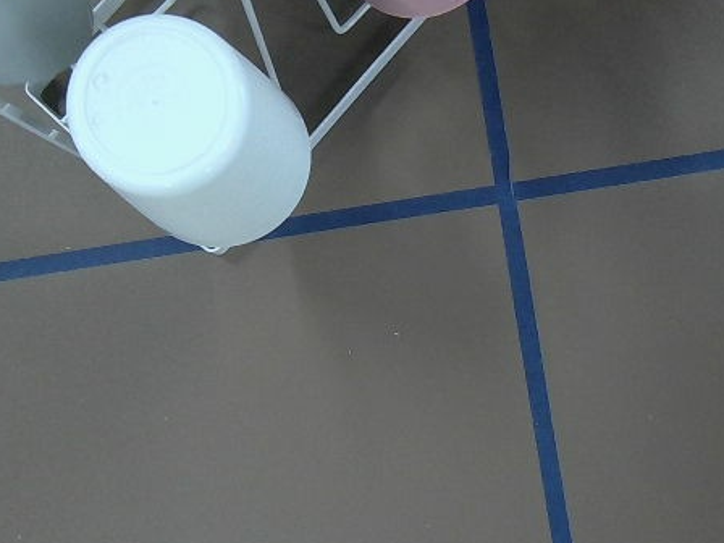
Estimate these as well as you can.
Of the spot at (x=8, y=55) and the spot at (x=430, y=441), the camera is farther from the spot at (x=430, y=441).
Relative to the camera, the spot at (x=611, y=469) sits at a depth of 15 in.
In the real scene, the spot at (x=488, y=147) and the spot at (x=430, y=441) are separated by 6 in, point to point.
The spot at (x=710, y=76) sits 15 in from the camera.
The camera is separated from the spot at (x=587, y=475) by 15 in.
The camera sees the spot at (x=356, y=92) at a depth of 16 in.
